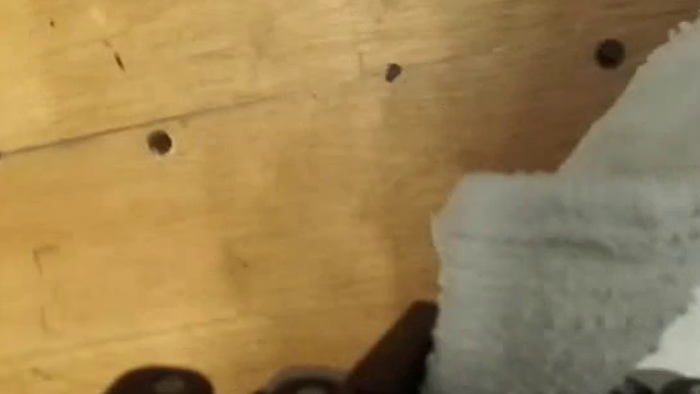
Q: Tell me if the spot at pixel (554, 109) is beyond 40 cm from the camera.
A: no
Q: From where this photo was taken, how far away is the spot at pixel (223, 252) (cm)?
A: 34.4
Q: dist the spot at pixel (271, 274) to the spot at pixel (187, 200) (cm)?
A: 4.2
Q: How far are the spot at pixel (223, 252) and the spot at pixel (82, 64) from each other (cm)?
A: 8.8
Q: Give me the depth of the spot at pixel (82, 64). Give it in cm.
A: 34.5
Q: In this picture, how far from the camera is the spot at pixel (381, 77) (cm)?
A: 32.3
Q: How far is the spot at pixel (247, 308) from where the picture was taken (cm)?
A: 34.5
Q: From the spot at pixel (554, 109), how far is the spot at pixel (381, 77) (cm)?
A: 5.8
